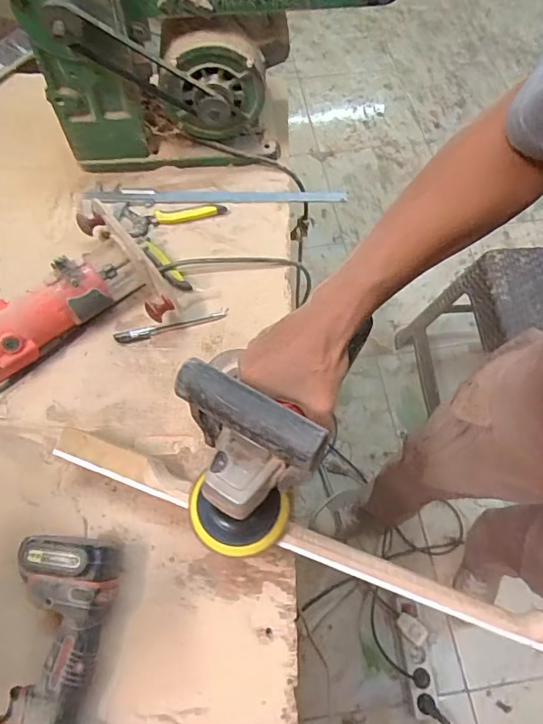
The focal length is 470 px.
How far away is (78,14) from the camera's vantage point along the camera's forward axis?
456mm

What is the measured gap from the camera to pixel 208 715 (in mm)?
451

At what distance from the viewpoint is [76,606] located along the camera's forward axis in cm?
42.3

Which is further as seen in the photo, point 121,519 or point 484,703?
point 484,703

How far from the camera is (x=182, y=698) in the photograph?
456 mm

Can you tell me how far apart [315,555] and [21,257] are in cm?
54.6

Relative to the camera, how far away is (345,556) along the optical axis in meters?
0.459

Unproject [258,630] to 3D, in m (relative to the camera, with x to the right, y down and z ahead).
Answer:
(-0.014, 0.265, 0.478)

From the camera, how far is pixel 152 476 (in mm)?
470

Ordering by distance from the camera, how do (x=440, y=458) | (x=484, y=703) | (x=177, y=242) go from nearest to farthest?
(x=177, y=242), (x=440, y=458), (x=484, y=703)

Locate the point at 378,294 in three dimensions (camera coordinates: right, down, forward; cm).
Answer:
(8.8, -5.7, 39.1)

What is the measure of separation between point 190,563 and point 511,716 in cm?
97.3

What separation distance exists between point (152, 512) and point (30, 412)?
19.2 centimetres

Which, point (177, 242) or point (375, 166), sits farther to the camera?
point (375, 166)

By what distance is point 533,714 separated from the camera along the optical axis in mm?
1060

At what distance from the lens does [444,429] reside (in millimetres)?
698

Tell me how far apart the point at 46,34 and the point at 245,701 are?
71.1 centimetres

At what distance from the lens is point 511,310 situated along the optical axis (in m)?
0.901

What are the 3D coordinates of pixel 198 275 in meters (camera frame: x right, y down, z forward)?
(-0.101, -0.120, 0.624)

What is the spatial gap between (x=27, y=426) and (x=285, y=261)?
0.384 metres

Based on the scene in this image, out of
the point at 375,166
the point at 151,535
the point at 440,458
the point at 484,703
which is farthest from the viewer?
the point at 375,166

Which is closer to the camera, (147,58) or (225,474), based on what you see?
(225,474)

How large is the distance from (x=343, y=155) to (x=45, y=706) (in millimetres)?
1609
